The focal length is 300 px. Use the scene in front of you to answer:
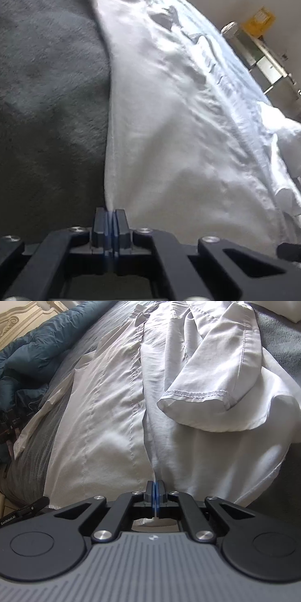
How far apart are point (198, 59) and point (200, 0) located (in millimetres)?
2028

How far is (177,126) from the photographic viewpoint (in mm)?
283

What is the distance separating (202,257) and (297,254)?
290 millimetres

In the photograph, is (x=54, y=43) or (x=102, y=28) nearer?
(x=54, y=43)

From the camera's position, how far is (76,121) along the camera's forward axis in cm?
18.7

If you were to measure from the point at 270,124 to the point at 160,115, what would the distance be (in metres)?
0.438

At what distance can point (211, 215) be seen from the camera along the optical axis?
24.3 cm

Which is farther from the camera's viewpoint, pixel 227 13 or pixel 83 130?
pixel 227 13

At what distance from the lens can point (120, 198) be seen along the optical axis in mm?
174

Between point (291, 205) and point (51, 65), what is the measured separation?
1.142 ft

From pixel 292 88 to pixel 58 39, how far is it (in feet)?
7.052

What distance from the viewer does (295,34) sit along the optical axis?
2.518m

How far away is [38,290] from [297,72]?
9.002 ft

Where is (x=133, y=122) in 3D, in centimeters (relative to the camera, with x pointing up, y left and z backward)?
(2.1, 1.3, -22.6)

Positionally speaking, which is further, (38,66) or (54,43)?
(54,43)

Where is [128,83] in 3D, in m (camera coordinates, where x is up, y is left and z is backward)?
(0.058, 0.018, -0.260)

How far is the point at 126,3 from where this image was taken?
507 millimetres

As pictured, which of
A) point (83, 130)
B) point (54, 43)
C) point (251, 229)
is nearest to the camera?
point (83, 130)

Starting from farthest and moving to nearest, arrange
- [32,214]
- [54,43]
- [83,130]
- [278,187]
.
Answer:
1. [278,187]
2. [54,43]
3. [83,130]
4. [32,214]

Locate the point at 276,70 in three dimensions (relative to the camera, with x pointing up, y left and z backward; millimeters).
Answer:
(567, -929, -2024)

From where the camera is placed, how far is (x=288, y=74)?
2.004m

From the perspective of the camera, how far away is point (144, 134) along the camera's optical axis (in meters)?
0.226

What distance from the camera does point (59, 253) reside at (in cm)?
7.8
